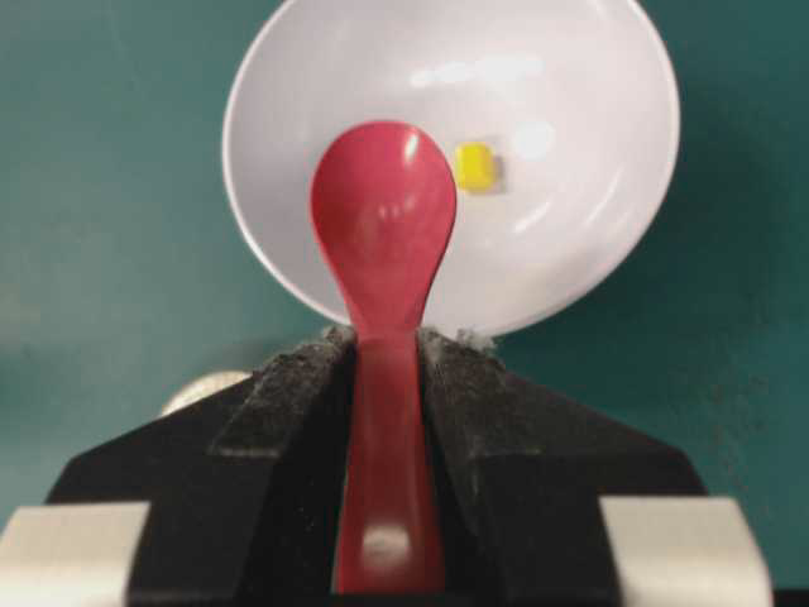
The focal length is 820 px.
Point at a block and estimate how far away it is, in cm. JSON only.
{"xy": [477, 165], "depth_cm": 31.9}
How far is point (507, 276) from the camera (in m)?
0.306
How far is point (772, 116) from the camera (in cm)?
33.2
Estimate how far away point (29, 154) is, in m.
0.385
